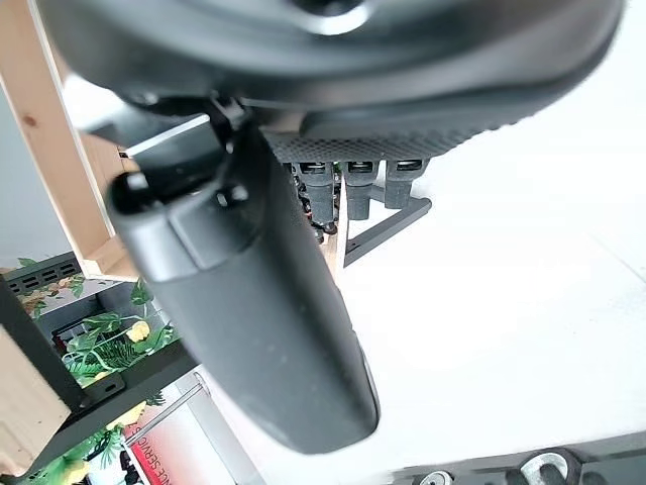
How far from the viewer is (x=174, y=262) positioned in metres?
0.051

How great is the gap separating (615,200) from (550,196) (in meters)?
0.085

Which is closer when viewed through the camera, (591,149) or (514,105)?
(514,105)

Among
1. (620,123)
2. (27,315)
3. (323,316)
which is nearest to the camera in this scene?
(323,316)

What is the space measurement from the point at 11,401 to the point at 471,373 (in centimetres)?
86.6

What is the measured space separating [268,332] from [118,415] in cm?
36.2

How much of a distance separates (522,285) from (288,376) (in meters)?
0.693

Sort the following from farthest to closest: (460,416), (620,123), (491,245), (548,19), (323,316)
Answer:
(460,416) → (491,245) → (620,123) → (323,316) → (548,19)

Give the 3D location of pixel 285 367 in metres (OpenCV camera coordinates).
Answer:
(-0.008, 0.025, 0.066)

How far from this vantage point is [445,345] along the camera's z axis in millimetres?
810

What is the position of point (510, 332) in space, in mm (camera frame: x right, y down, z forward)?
(420, 181, 675)

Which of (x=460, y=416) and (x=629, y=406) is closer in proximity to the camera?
(x=629, y=406)

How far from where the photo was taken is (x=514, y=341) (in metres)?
0.677

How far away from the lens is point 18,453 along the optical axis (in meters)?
0.225

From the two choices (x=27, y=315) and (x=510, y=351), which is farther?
(x=510, y=351)

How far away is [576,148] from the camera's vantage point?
48.0 centimetres

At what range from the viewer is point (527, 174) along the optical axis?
536mm

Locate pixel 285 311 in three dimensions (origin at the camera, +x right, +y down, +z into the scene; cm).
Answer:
(-0.7, 1.2, 6.1)

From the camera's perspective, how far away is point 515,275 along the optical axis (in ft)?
2.034

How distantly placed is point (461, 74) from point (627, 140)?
596 millimetres

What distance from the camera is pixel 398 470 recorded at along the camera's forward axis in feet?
3.854

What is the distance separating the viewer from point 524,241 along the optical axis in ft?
1.914

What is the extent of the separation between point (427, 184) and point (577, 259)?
30.2 cm
